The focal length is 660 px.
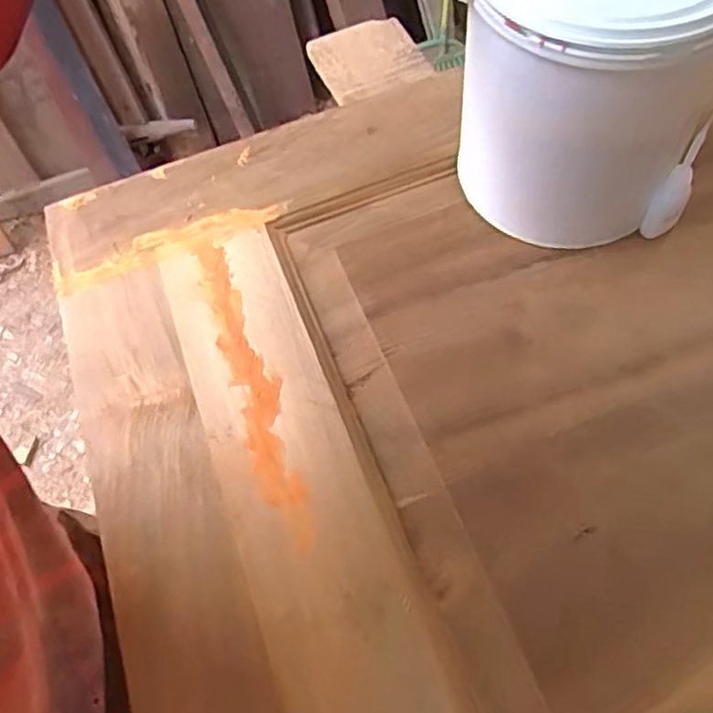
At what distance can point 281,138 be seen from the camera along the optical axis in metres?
0.614

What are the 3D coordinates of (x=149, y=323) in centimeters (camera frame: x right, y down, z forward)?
(-16.4, -2.6, 53.4)

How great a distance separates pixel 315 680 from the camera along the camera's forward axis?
403 mm

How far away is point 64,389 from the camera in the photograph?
1.515 meters

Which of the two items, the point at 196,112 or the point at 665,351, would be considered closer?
the point at 665,351

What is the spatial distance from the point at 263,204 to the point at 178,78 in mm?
1234

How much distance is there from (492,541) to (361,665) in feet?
0.368

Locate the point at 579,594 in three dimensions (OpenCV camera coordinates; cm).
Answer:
(14.0, 14.9, 40.7)

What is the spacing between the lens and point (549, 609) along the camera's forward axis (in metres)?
0.405

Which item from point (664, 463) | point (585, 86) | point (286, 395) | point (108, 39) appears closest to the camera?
point (585, 86)

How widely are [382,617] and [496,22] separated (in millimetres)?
375

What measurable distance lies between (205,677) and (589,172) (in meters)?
0.424

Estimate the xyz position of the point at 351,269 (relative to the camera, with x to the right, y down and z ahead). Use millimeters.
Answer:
(-4, -72, 548)

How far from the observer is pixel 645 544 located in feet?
1.364

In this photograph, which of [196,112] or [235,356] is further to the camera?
[196,112]

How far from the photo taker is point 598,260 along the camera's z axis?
20.63 inches

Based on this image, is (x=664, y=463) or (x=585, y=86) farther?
(x=664, y=463)

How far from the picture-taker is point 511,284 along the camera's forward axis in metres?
0.516

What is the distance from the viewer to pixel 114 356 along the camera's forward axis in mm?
522

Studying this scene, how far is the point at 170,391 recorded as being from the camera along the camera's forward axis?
500 millimetres

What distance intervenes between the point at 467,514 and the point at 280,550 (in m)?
0.126

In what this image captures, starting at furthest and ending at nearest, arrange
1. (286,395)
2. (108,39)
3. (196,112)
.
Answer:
1. (196,112)
2. (108,39)
3. (286,395)

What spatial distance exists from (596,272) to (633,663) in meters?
0.282
